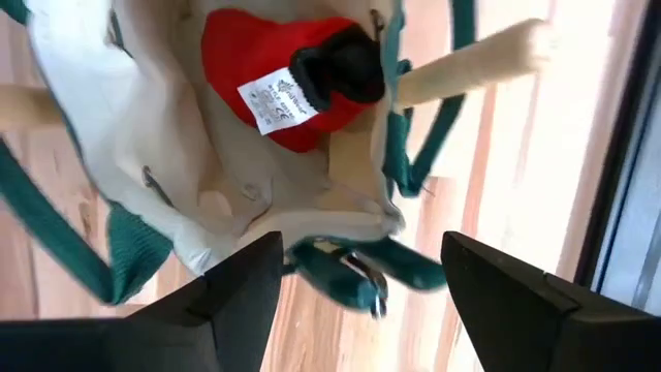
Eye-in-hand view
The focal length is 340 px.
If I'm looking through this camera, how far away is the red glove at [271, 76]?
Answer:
13.6 centimetres
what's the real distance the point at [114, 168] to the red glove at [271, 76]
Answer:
7.0 centimetres
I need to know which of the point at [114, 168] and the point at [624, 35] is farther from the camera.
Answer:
The point at [624, 35]
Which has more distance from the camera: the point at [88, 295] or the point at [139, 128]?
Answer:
The point at [88, 295]
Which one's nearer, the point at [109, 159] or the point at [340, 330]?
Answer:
The point at [109, 159]
